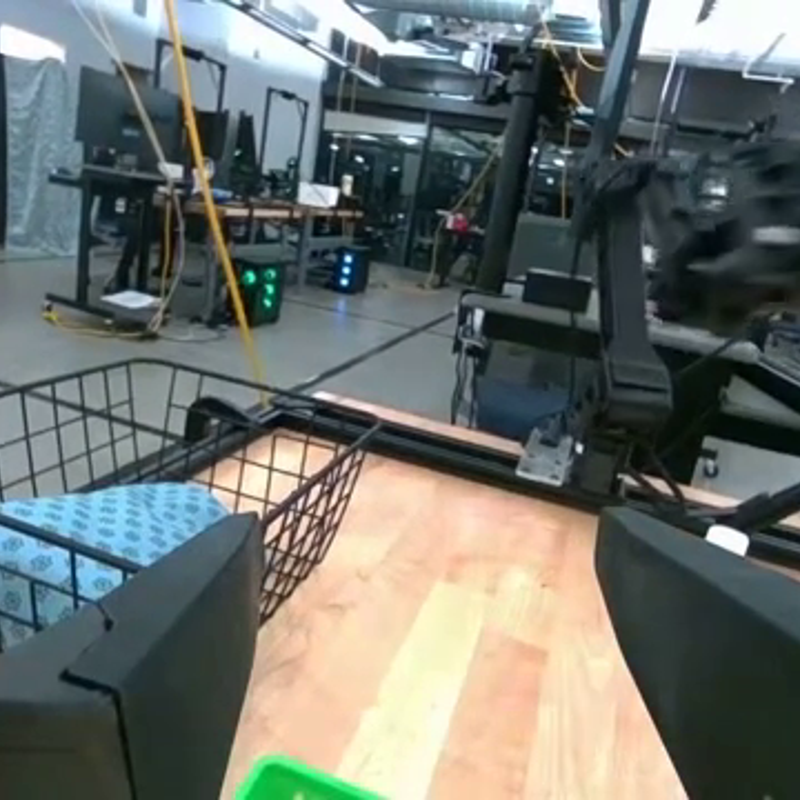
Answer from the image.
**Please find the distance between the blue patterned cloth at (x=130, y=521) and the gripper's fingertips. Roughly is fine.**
I'd put it at 358 mm.

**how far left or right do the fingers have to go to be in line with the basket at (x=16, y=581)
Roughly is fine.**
Probably 181 mm to the left.

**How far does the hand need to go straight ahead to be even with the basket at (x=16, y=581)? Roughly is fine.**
Something like 202 mm.

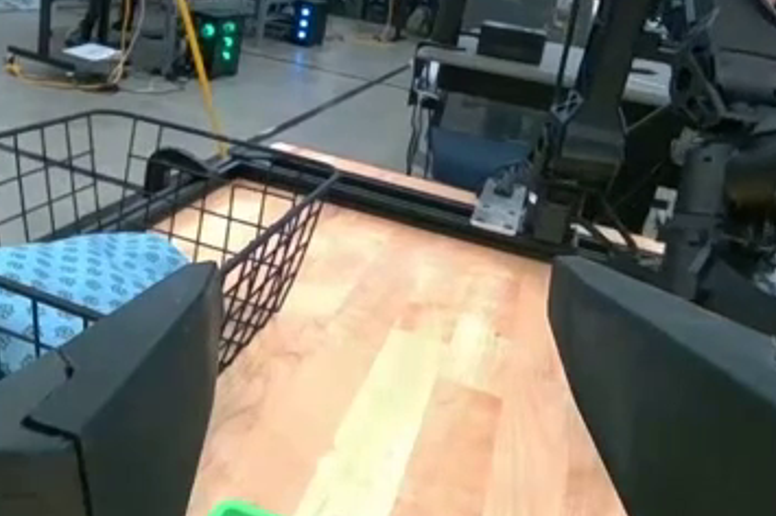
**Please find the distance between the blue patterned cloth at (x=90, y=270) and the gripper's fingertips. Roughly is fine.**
I'd put it at 361 mm.

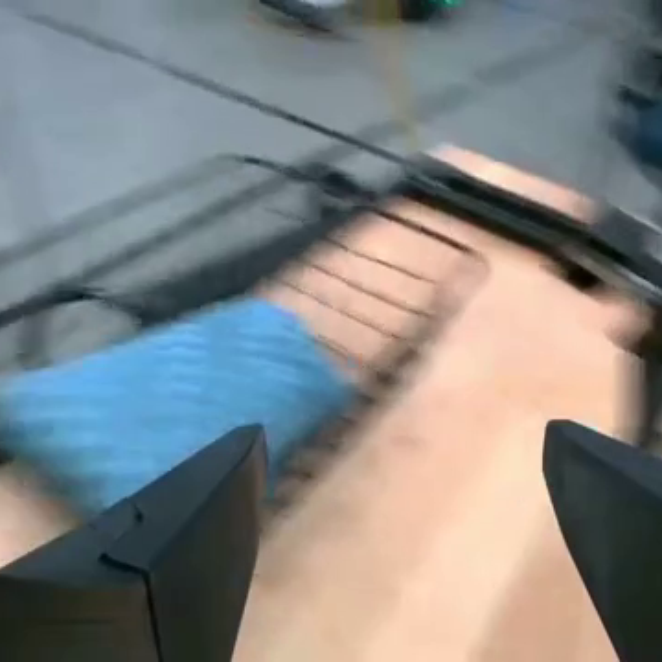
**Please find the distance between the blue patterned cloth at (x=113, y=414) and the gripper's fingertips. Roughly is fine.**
I'd put it at 245 mm.

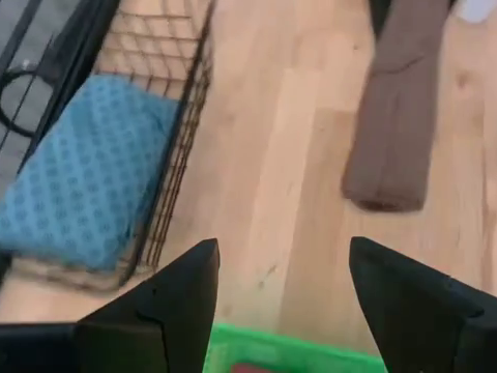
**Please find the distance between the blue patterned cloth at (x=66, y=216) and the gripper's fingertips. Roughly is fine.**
I'd put it at 252 mm.

